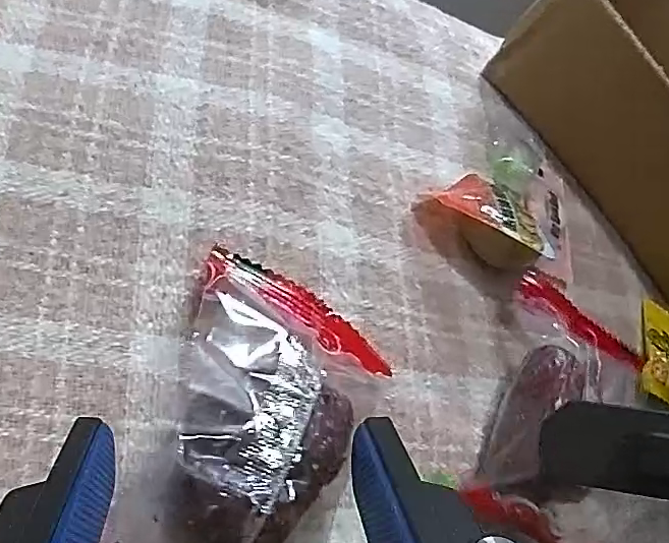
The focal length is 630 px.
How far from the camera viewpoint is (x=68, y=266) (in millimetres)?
136

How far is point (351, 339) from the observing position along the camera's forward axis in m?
0.156

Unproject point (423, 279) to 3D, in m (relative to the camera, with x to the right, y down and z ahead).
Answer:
(0.027, 0.002, 0.188)

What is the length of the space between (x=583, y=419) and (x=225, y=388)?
0.273 feet

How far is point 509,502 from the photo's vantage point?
0.542 feet

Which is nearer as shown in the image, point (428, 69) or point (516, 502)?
point (516, 502)

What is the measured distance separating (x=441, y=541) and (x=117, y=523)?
0.235 ft

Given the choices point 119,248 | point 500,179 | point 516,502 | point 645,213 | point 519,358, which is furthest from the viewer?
point 645,213

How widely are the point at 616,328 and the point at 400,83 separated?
0.126 meters

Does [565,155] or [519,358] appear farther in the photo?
[565,155]

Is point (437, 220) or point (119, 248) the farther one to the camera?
point (437, 220)

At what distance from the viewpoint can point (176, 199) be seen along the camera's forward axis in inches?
6.16

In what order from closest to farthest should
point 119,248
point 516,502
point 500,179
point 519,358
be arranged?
point 119,248 < point 516,502 < point 519,358 < point 500,179

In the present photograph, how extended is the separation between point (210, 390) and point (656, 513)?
0.187 m

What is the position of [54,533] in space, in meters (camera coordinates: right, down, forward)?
(-0.040, 0.039, 0.079)

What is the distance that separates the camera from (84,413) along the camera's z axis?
0.410ft

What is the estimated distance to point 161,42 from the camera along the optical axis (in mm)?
173

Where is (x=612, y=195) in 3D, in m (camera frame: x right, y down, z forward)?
(0.119, -0.031, 0.246)

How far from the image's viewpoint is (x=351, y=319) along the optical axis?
170 mm

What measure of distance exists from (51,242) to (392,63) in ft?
0.466

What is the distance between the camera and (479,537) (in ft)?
0.279

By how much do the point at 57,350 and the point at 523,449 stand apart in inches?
4.94

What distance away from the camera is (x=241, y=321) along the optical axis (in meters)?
0.136
